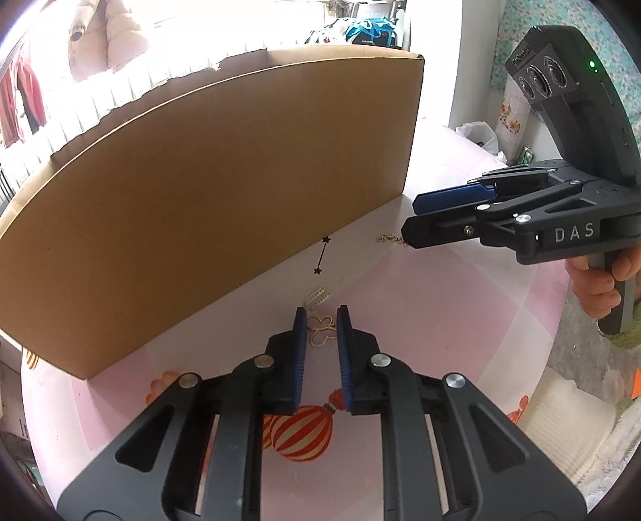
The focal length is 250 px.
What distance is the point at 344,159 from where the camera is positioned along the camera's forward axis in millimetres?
125

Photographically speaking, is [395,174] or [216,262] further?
[395,174]

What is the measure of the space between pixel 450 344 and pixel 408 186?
0.137 m

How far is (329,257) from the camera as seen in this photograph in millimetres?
155

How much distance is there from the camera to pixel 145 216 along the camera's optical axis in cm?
7.6

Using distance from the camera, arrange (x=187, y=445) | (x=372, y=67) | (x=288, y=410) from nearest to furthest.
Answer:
(x=187, y=445)
(x=288, y=410)
(x=372, y=67)

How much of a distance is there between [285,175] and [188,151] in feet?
0.156

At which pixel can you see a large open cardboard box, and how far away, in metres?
(208, 192), 0.089 metres

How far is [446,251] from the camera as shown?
153mm

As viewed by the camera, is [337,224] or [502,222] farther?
[337,224]

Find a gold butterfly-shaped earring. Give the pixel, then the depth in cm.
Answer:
[319, 328], 12.6 cm

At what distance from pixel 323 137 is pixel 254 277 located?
0.297 feet

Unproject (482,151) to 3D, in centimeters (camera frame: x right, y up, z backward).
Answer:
(20.7, 13.5, -24.9)

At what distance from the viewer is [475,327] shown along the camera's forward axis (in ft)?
0.387

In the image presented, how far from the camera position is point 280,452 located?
0.085 metres

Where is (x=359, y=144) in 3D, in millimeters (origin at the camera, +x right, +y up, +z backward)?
(20, 60, -123)

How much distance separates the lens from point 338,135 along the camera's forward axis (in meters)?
0.110

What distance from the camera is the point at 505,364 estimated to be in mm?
101

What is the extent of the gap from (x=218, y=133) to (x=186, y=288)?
0.081 meters
